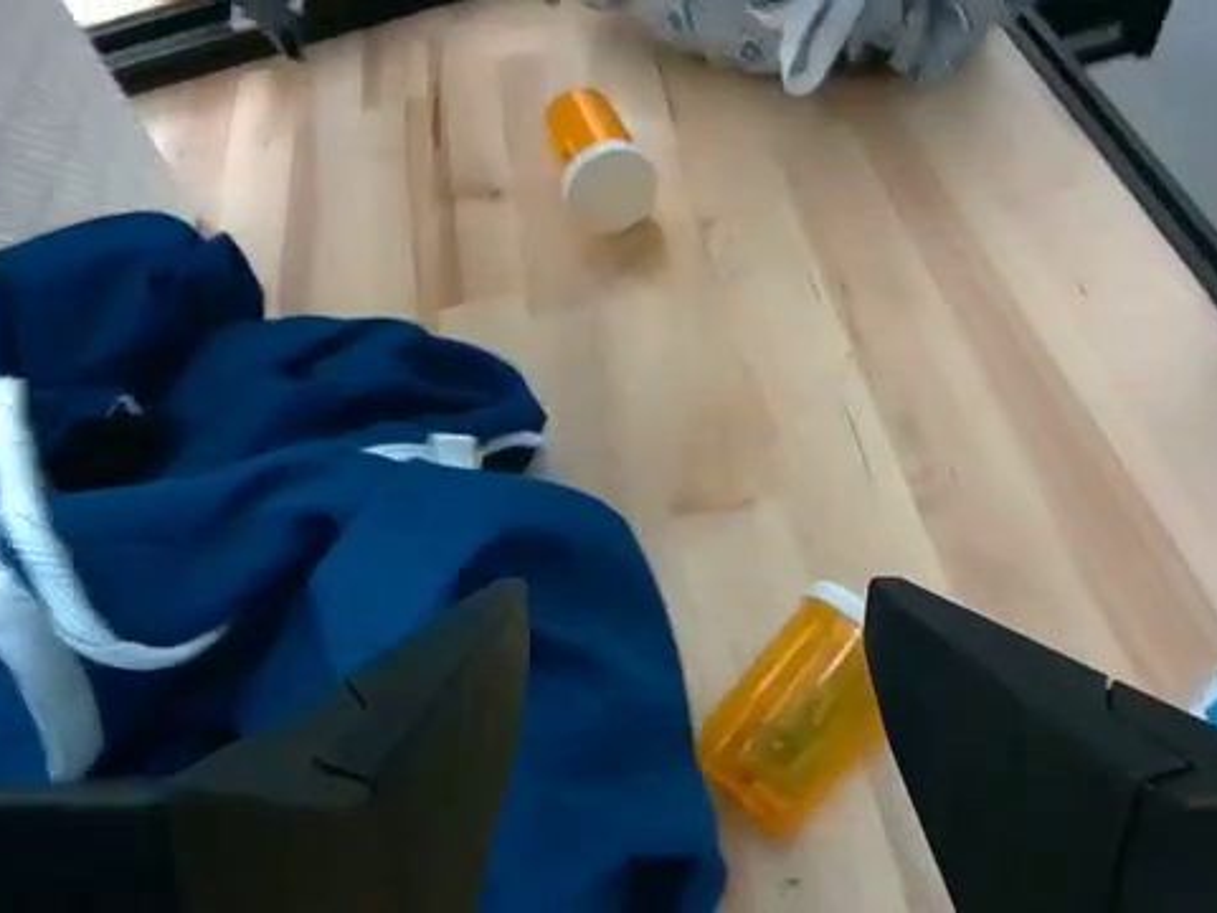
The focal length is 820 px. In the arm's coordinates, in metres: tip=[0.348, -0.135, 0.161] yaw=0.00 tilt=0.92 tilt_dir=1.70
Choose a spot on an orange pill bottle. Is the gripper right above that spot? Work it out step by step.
Orange pill bottle: pixel (787, 718)
Spot straight below the gripper: (757, 818)
Error right in the image ≈ 0.012 m
Error up in the image ≈ 0.024 m
Image right, in the arm's axes = (cos(yaw), sin(yaw)) = (cos(0.00), sin(0.00)) = (1.000, 0.000)
Image up, in the arm's axes = (-sin(yaw), cos(yaw)) = (0.000, 1.000)
Move = error right · image right + error up · image up = 0.012 · (1.000, 0.000) + 0.024 · (0.000, 1.000) = (0.012, 0.024) m
Goal = tip + move = (0.348, -0.135) + (0.012, 0.024) = (0.360, -0.111) m
Length of the move = √(0.012² + 0.024²) = 0.027 m
Lined up (within 0.02 m)? 0.027 ≥ 0.02, so no
